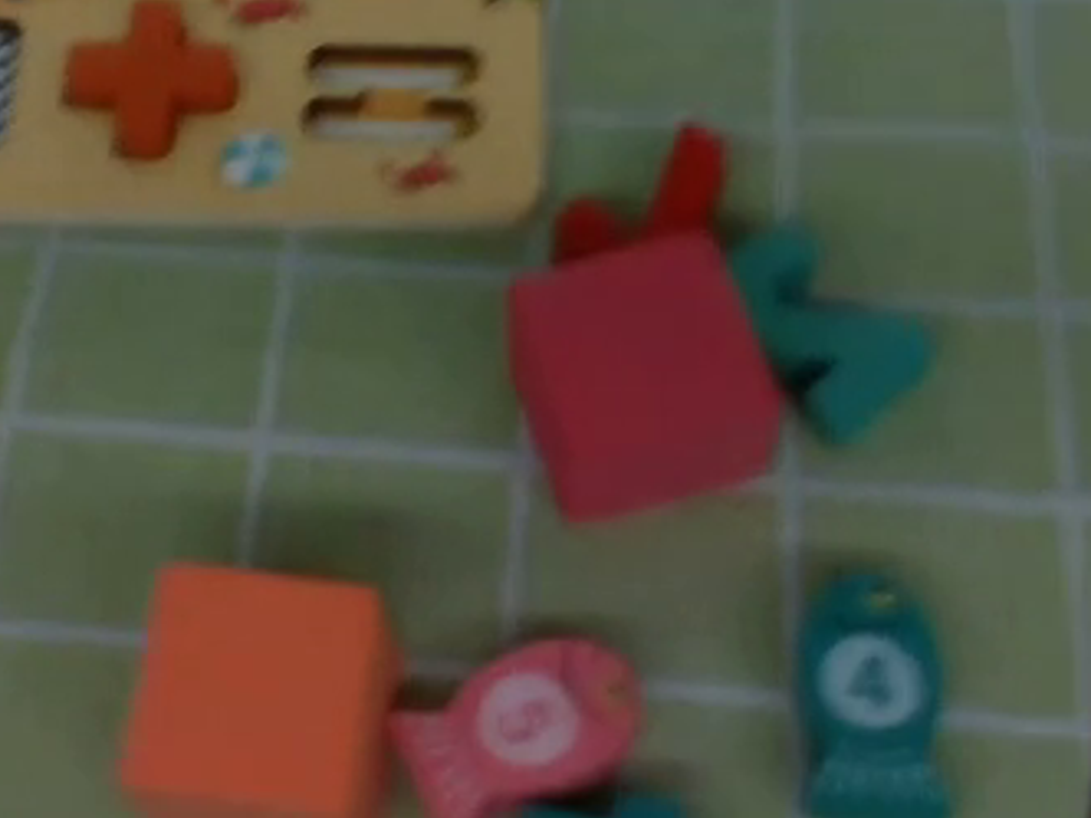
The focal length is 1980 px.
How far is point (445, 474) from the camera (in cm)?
36.3
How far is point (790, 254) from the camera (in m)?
0.373
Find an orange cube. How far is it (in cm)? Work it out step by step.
Pixel: (254, 747)
Edges: (134, 694), (382, 726)
Span in the image = √((382 - 134)² + (726 - 694)²) = 250 px
Physical span ≈ 3.9 cm
Depth = focal length · physical span / span in the image = 1980 · 3.9 / 250 = 30.9 cm
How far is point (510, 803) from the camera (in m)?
0.322
